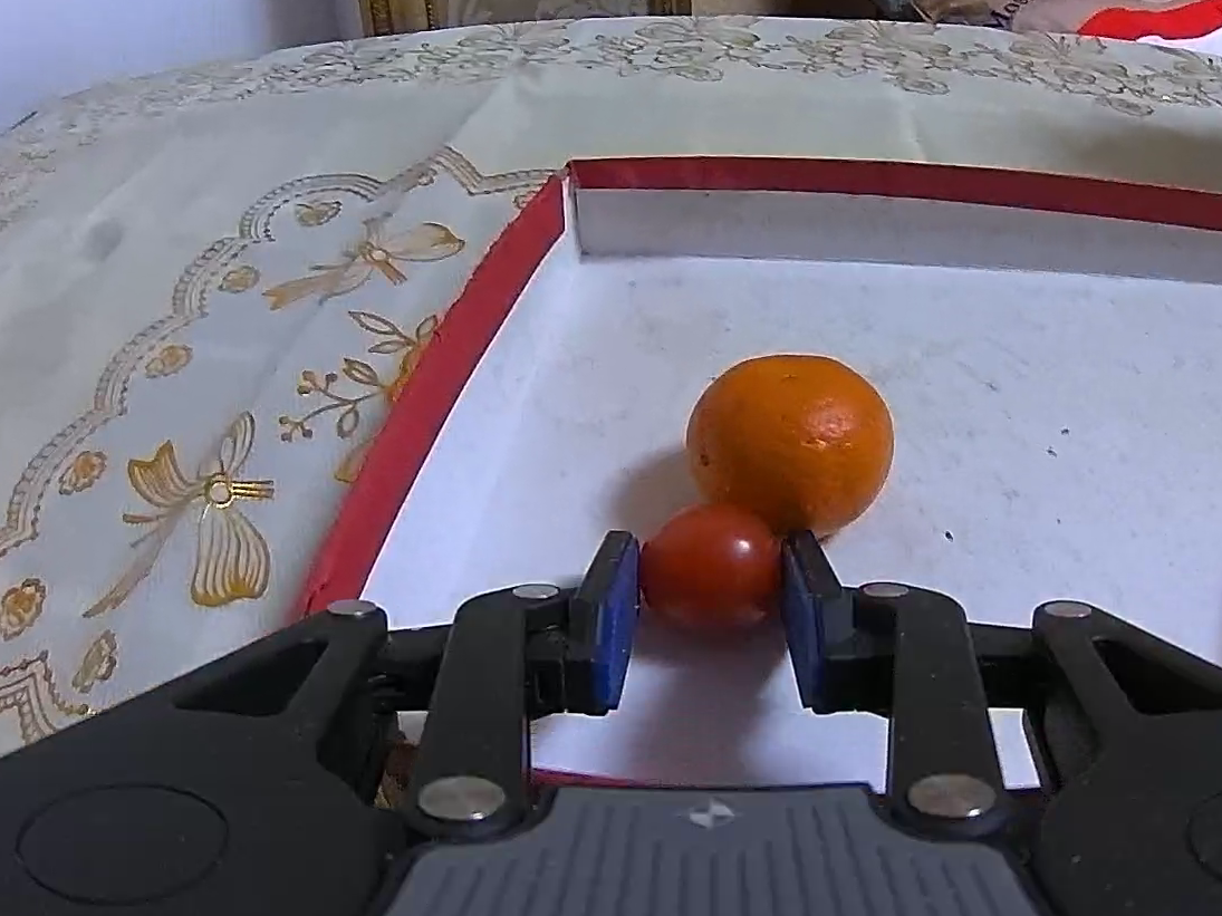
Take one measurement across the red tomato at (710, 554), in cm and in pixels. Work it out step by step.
Real span ≈ 2.3 cm
Opposite edges: (710, 504), (710, 629)
Span in pixels = 629 − 504 = 125 px
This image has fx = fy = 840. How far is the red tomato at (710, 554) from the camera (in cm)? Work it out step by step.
Distance = focal length × real span ÷ span in pixels = 840 × 2.3 ÷ 125 = 15.5 cm
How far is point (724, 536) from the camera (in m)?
0.15
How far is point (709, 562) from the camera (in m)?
0.14
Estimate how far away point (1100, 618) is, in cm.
9.2
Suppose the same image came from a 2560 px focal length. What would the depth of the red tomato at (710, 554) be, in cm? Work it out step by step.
Distance = focal length × real span ÷ span in pixels = 2560 × 2.3 ÷ 125 = 47.1 cm
